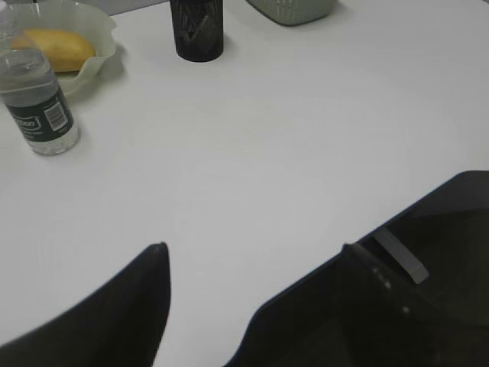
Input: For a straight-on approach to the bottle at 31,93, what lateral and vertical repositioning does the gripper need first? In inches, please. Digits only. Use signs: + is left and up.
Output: 8.9, 0.3
